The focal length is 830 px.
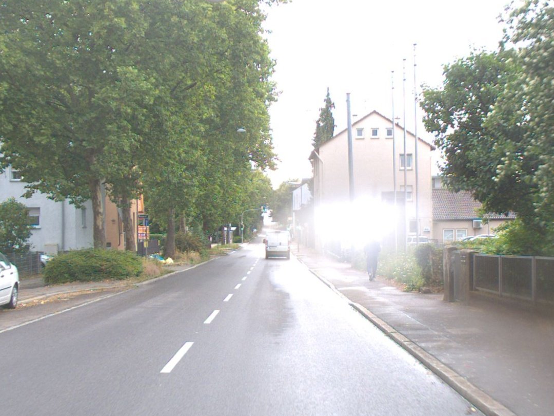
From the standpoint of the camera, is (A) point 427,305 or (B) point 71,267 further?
(B) point 71,267

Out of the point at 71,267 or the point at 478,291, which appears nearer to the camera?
the point at 478,291

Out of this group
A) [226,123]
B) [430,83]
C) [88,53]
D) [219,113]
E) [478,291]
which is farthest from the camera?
[226,123]

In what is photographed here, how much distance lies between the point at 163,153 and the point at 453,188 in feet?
64.8

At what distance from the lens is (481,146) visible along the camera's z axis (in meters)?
14.7

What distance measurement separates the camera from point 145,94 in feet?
89.0

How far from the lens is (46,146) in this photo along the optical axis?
32999 millimetres

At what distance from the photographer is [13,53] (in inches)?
1036

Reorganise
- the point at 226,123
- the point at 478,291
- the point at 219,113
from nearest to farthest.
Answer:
the point at 478,291
the point at 219,113
the point at 226,123

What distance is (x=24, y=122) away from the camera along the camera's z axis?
27354mm

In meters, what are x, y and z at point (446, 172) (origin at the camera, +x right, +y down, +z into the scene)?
(3.37, -0.67, 16.51)

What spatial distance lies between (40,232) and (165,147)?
15.0m

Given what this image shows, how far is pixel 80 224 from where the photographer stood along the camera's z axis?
48963 mm

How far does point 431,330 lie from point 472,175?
4.46 m

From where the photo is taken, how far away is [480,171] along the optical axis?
15276mm

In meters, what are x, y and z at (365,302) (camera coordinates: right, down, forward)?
(2.16, 2.20, 20.20)

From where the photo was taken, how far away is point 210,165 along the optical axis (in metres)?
50.2

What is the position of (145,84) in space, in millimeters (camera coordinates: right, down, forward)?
(-4189, -3728, 26613)

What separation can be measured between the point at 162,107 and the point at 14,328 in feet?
56.1

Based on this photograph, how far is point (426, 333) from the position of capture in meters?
13.2

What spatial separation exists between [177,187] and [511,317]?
3470 cm

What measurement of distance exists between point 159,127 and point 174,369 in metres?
26.4

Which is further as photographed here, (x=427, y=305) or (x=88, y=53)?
(x=88, y=53)
